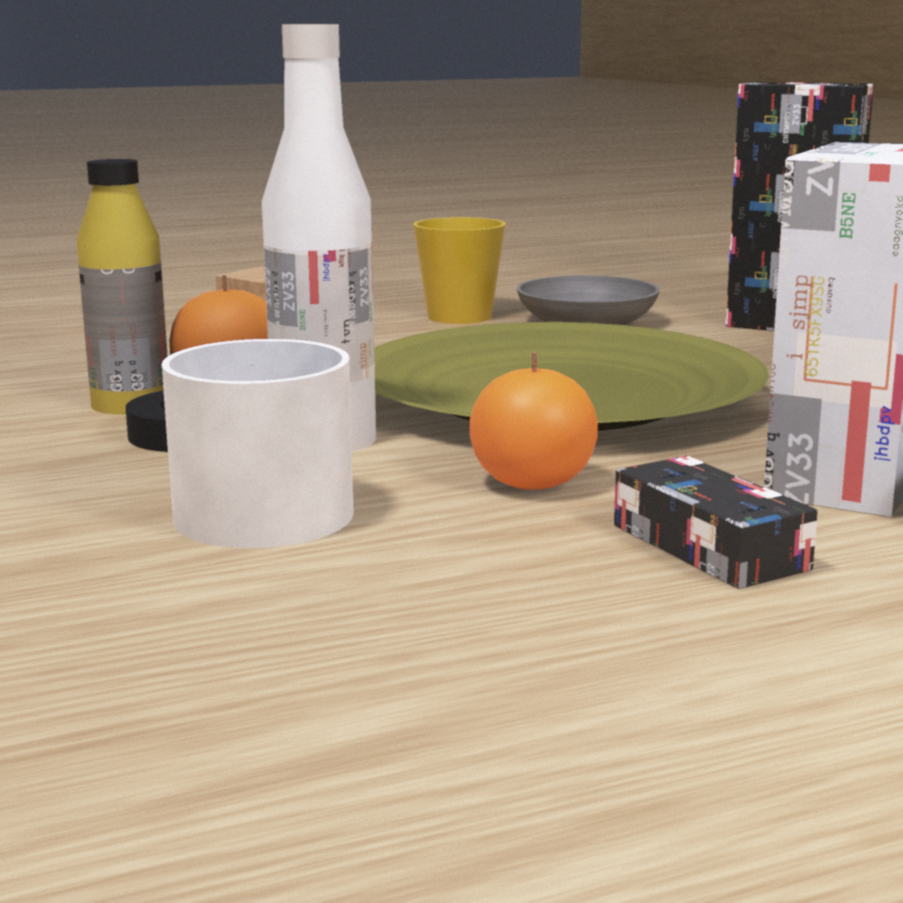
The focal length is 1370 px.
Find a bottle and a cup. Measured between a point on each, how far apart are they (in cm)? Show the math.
Bottle: at (321, 223), depth ≈ 73.5 cm
Cup: at (459, 266), depth ≈ 108.1 cm
Offset in the image plane ≈ 7.9 cm
Depth offset = 108.1 − 73.5 = 34.6 cm
Straight-line distance = √(offset in the image plane² + depth offset²) = √(7.9² + 34.6²) = 35.5 cm
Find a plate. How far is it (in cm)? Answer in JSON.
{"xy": [578, 352], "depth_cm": 96.9}
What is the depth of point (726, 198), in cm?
186.1
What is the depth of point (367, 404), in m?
0.781
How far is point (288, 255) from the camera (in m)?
0.743
